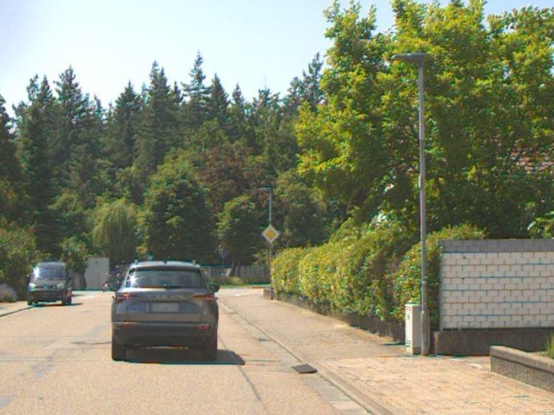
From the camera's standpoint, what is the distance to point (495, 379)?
1738 centimetres

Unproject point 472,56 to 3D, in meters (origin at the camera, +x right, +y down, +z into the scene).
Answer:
(3.69, -2.73, 26.19)

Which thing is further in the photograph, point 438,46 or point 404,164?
point 404,164

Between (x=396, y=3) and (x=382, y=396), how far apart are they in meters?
14.8

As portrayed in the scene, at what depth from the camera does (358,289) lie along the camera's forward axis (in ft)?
101

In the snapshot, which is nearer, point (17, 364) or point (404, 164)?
point (17, 364)

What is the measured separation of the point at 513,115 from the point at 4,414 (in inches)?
620

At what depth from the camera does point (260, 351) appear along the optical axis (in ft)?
82.4

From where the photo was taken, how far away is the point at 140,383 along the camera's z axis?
1764 cm

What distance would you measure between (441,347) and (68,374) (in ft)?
22.1

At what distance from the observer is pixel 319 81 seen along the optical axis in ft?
89.1

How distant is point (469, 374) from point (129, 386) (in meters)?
4.53

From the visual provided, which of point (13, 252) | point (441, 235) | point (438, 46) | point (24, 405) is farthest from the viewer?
point (13, 252)

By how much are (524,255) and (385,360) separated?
10.7ft

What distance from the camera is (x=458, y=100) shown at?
25364 millimetres

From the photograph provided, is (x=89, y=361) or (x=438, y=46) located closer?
(x=89, y=361)

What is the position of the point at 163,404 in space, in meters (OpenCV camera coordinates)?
(-1.25, 2.06, 14.90)

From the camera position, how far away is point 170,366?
20.9 meters

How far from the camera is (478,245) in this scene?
22987mm

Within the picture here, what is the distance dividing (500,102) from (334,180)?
11.5ft

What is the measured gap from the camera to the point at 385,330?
94.7 feet

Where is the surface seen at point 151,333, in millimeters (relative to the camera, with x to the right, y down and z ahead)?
(-1991, 1909, 21499)

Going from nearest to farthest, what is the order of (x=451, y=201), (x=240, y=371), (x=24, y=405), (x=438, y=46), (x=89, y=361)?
(x=24, y=405) → (x=240, y=371) → (x=89, y=361) → (x=438, y=46) → (x=451, y=201)
